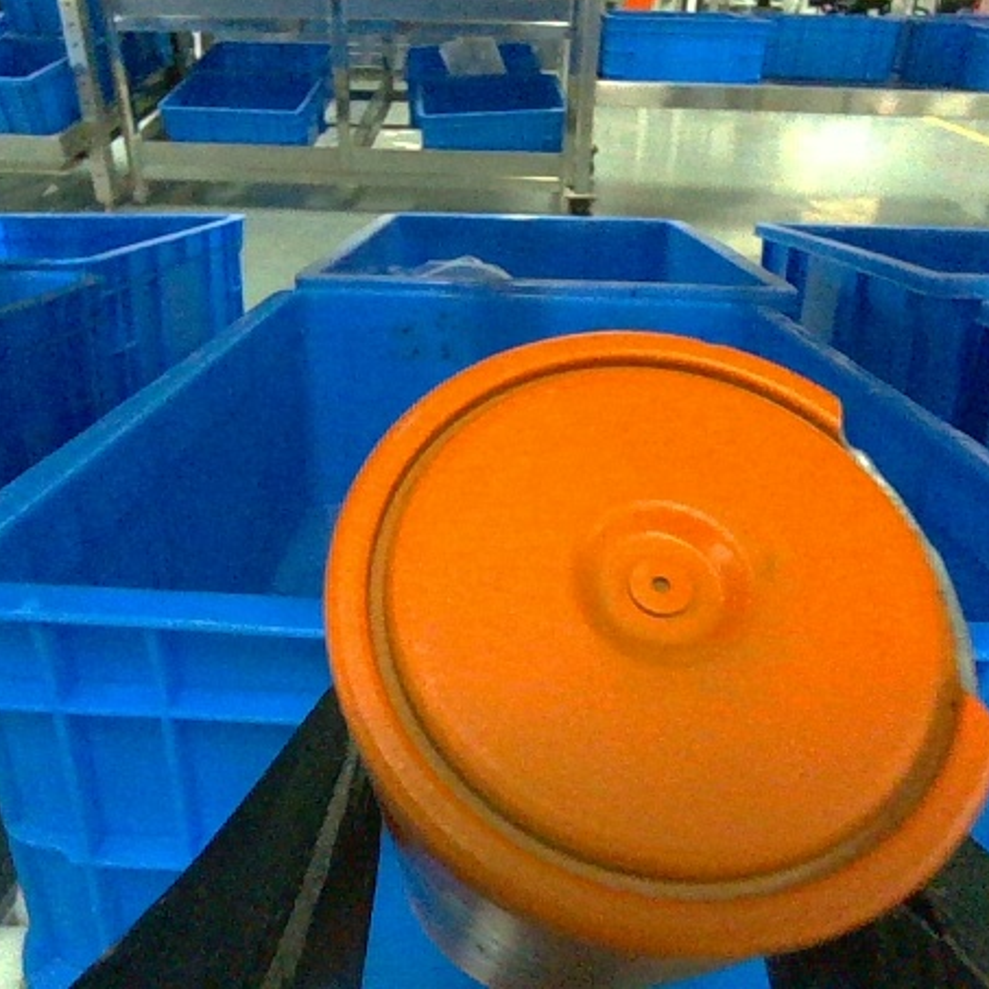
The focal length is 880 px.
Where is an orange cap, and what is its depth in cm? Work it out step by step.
Location: (645, 634)
Endpoints: (366, 765), (922, 543)
Span in pixels = √((922 − 366)² + (765 − 543)²) = 599 px
True span ≈ 4.3 cm
Depth = focal length × true span / span in pixels = 880 × 4.3 / 599 = 6.3 cm
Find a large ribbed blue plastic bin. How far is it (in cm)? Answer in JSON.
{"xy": [121, 616], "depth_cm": 19.2}
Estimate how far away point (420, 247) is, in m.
1.019
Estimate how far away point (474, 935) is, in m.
0.067
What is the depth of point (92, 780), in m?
0.219
